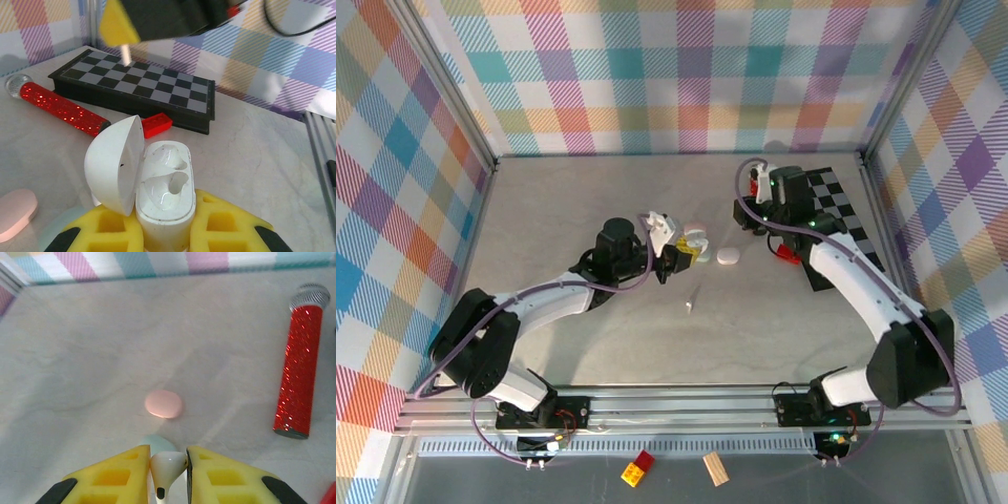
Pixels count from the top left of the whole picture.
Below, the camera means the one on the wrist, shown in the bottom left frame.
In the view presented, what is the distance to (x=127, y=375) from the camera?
393 mm

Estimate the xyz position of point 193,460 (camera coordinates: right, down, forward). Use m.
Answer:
(0.010, 0.030, 0.074)

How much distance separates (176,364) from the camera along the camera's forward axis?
1.210ft

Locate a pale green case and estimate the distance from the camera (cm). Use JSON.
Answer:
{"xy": [156, 442], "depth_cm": 29.6}

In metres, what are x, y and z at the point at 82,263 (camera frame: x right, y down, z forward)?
(-0.217, -0.303, 0.537)

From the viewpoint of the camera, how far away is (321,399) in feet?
0.91

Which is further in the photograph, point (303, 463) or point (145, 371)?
point (145, 371)

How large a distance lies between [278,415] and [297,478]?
78 mm

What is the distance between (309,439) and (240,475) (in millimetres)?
257

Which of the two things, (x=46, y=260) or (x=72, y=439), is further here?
(x=46, y=260)

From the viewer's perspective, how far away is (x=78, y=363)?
44.5 centimetres

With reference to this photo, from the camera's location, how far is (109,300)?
503 mm

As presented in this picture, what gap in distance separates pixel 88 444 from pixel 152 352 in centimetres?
20.0

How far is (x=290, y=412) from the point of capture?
25.0 cm

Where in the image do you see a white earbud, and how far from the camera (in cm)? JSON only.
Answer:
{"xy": [168, 465], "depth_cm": 8.4}

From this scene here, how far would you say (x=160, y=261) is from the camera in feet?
1.53

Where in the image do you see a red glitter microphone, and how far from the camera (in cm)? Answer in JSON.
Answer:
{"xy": [299, 372], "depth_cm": 26.5}

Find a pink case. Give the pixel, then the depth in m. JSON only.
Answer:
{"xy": [164, 404], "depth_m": 0.318}

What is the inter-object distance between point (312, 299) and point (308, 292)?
0.01m

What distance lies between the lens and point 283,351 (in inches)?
12.58

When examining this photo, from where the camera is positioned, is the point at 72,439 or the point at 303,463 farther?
the point at 72,439
